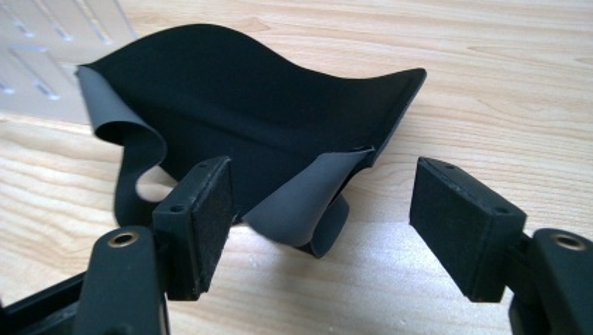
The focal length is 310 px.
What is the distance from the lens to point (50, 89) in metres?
0.20

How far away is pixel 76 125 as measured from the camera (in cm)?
22.8

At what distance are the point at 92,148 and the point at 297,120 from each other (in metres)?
0.15

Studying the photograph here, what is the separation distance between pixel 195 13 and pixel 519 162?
1.032 feet

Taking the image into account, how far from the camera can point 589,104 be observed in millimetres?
207

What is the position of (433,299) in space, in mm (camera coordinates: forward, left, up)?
(145, -65, -63)

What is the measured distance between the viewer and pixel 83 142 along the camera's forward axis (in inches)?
8.57

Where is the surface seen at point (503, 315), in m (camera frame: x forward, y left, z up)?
(0.139, -0.095, -0.068)

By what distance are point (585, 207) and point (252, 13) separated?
0.30 metres

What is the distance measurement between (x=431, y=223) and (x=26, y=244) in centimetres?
21.6

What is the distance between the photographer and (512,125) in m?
0.20

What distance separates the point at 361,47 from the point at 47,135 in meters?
0.26

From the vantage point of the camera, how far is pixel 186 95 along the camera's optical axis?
0.700 feet

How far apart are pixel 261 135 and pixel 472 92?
15.6 centimetres

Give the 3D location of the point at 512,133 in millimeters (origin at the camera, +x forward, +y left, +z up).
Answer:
(198, -140, 22)

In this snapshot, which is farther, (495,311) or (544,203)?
(544,203)

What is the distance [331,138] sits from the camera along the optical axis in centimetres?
20.3

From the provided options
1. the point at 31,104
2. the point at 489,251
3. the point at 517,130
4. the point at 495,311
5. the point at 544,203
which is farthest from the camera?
the point at 31,104

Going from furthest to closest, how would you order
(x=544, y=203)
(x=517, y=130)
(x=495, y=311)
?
(x=517, y=130), (x=544, y=203), (x=495, y=311)

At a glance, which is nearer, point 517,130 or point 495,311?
point 495,311

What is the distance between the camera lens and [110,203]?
0.615 feet

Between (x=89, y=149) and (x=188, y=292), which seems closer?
(x=188, y=292)

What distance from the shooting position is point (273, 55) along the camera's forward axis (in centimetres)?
25.3
